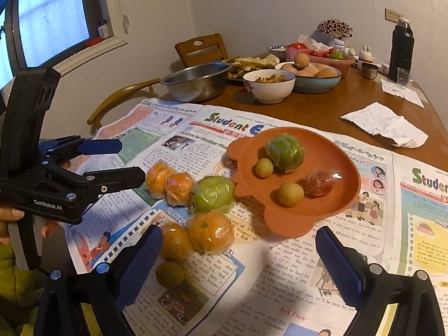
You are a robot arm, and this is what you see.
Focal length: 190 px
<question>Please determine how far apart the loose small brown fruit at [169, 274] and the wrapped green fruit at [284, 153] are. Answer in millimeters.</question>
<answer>Roughly 171 mm.</answer>
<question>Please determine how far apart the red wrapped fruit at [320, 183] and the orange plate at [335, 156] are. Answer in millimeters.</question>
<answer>Roughly 66 mm.</answer>
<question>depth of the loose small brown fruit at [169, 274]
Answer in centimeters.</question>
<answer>The loose small brown fruit at [169, 274] sits about 14.1 cm away.</answer>
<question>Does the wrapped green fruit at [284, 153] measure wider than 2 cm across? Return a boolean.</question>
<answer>true</answer>
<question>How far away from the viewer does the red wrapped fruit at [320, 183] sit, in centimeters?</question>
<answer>Approximately 18.6 cm.</answer>
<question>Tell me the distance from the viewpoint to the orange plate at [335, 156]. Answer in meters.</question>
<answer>I'd say 0.226 m.</answer>
